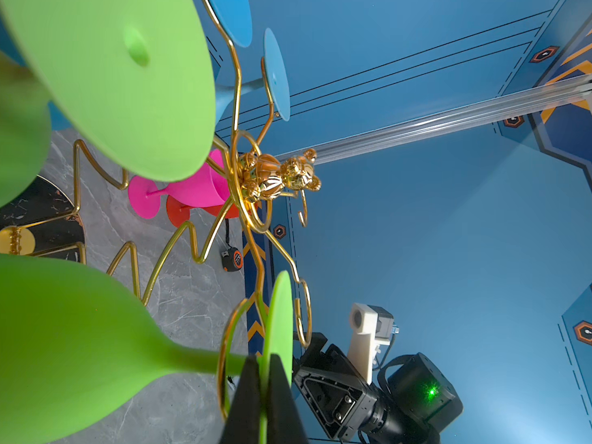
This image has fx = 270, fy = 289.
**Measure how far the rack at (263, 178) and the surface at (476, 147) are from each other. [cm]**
82.6

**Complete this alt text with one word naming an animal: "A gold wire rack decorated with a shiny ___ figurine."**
Bear

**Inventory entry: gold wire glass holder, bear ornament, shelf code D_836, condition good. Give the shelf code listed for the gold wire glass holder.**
D_836

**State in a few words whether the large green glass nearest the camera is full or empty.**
Empty

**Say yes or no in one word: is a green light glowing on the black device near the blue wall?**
Yes

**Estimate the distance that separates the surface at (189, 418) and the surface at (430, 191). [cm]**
78.0

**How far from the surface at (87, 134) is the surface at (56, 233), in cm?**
33.5

